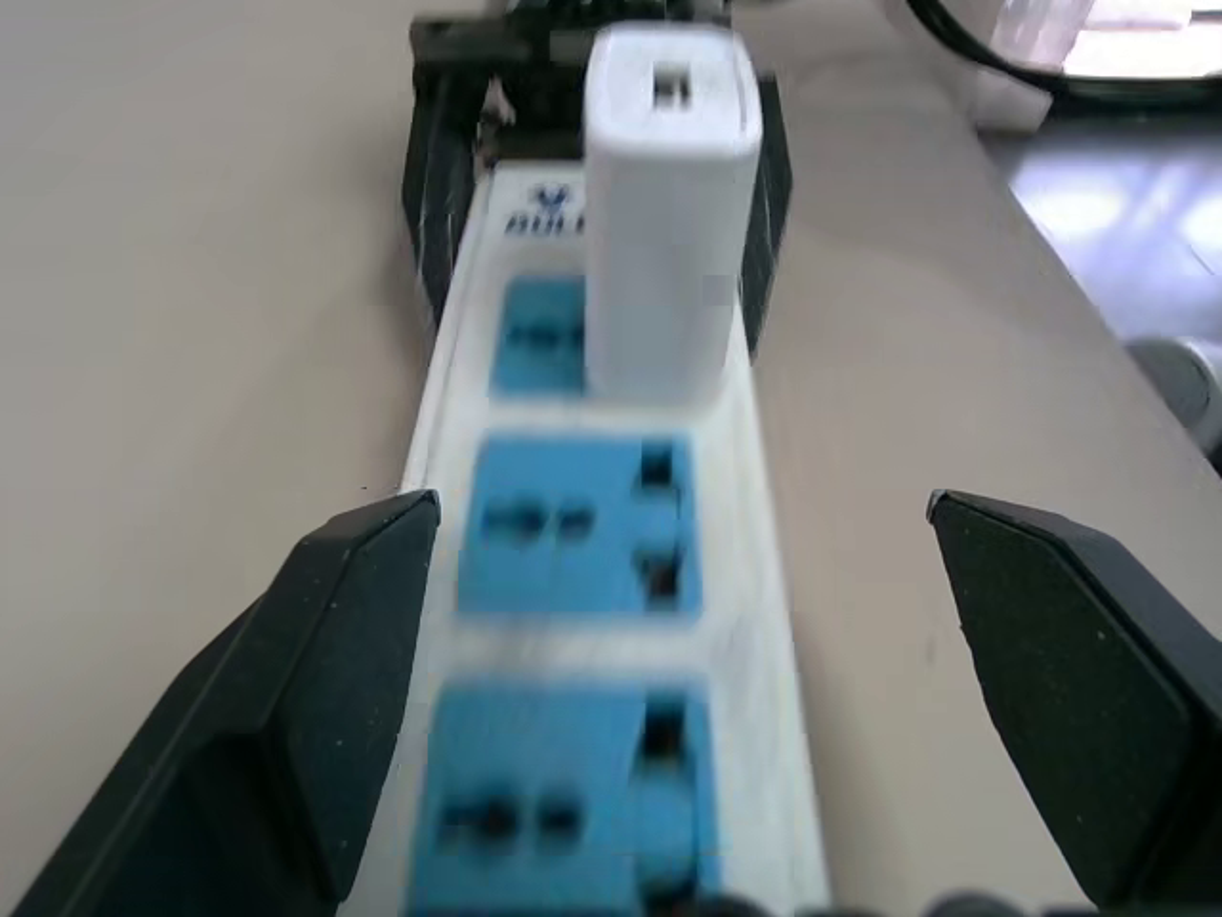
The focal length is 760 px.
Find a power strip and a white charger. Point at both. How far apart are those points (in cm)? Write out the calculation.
Power strip: pixel (728, 648), depth ≈ 10.1 cm
White charger: pixel (673, 94), depth ≈ 10.5 cm
Difference across the image ≈ 7.7 cm
Depth difference = 10.5 - 10.1 = 0.4 cm
Distance = √(difference across the image² + depth difference²) = √(7.7² + 0.4²) = 7.7 cm
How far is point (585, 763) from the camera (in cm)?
9.2
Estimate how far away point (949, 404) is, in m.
0.181
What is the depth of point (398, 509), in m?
0.094
